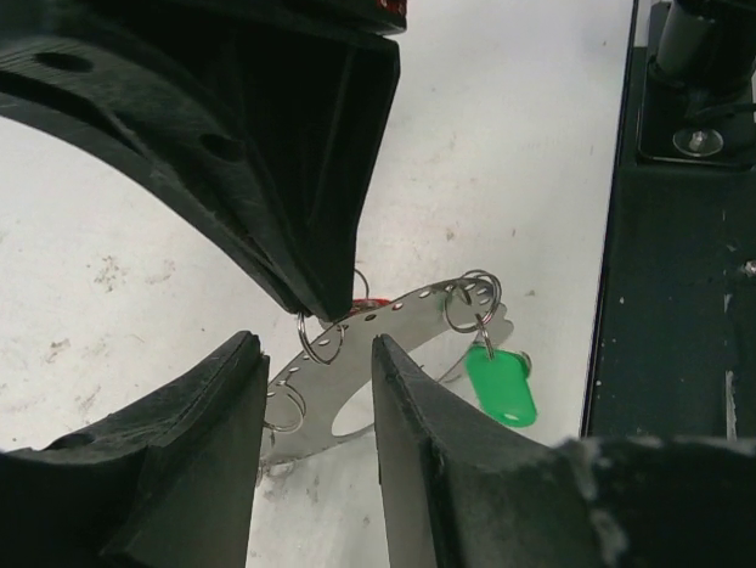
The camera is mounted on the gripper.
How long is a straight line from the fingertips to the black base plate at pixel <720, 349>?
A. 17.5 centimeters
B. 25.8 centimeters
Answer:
B.
